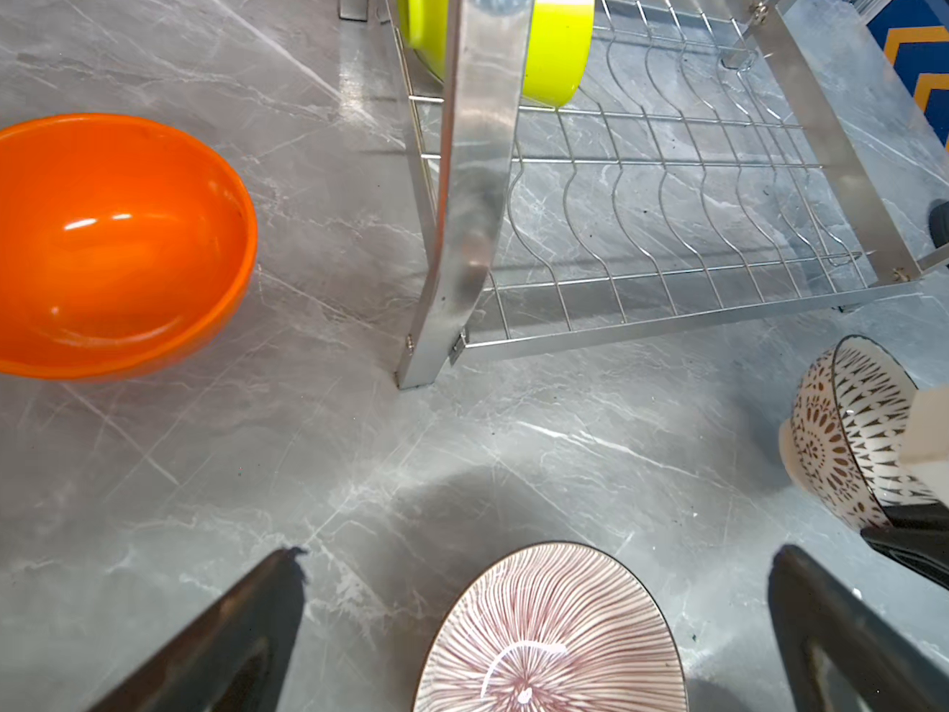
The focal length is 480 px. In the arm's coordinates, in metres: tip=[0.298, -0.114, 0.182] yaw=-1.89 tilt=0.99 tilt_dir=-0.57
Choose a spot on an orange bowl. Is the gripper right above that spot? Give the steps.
Orange bowl: at (77, 237)
Going straight down, the gripper lands at: (418, 568)
Gap right in the picture ~ -0.167 m
Gap up in the picture ~ 0.122 m
Picture right, in the arm's axes = (cos(yaw), sin(yaw)) = (cos(-1.89), sin(-1.89)) = (-0.314, -0.949)
Picture up, in the arm's axes = (-sin(yaw), cos(yaw)) = (0.949, -0.314)
Move = gap right * picture right + gap up * picture up = -0.167 * (-0.314, -0.949) + 0.122 * (0.949, -0.314) = (0.168, 0.120) m
Goal = tip + move = (0.298, -0.114) + (0.168, 0.120) = (0.466, 0.006) m
Distance to move = sqrt(0.168**2 + 0.120**2) = 0.206 m
Lined up (within 0.02 m)? 0.206 >= 0.02, so no
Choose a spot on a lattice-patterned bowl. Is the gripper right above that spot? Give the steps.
Lattice-patterned bowl: at (839, 435)
Going straight down, the gripper lands at: (418, 568)
Gap right in the picture ~ 0.203 m
Gap up in the picture ~ 0.059 m
Picture right, in the arm's axes = (cos(yaw), sin(yaw)) = (cos(-1.89), sin(-1.89)) = (-0.314, -0.949)
Picture up, in the arm's axes = (-sin(yaw), cos(yaw)) = (0.949, -0.314)
Move = gap right * picture right + gap up * picture up = 0.203 * (-0.314, -0.949) + 0.059 * (0.949, -0.314) = (-0.008, -0.211) m
Goal = tip + move = (0.298, -0.114) + (-0.008, -0.211) = (0.290, -0.325) m
Distance to move = sqrt((-0.008)**2 + (-0.211)**2) = 0.211 m
Lined up (within 0.02 m)? 0.211 >= 0.02, so no
